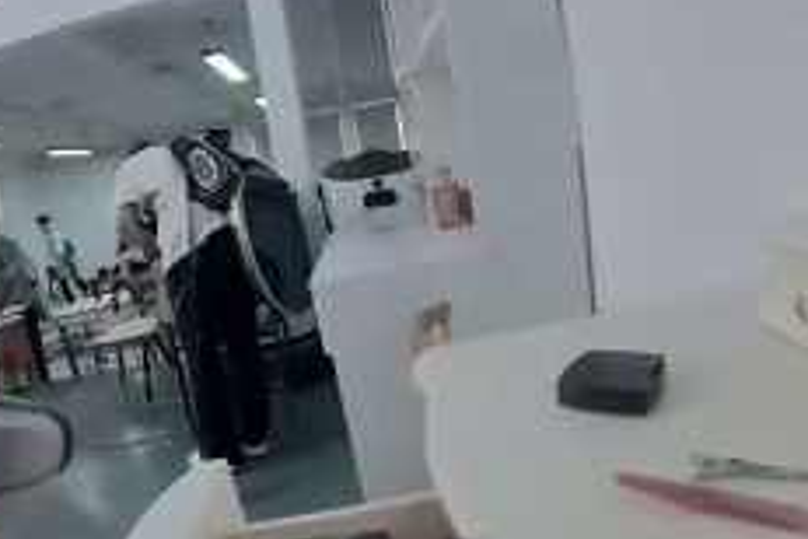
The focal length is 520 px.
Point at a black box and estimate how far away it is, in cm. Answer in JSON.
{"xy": [610, 386], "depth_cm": 33.5}
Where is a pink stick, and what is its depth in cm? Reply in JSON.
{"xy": [729, 505], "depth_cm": 22.3}
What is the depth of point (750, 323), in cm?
43.4
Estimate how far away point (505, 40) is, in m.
1.026
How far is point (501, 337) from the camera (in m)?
0.523
